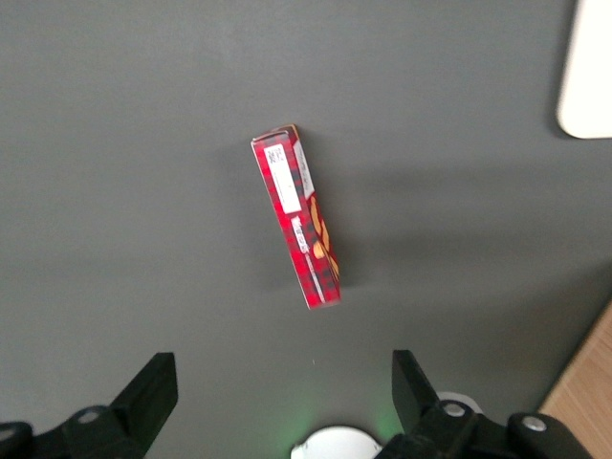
How far back is the spot at pixel (130, 378) relative to the spot at pixel (228, 198), as seen by the camera, in millimeters?
142

What's the z-distance of the spot at pixel (464, 221) from the camera, in millimeters?
510

What's the camera's distance to the spot at pixel (321, 300), in millimeters?
457

Depth estimate for the spot at pixel (142, 146), please. (Unit: millimeters)
504

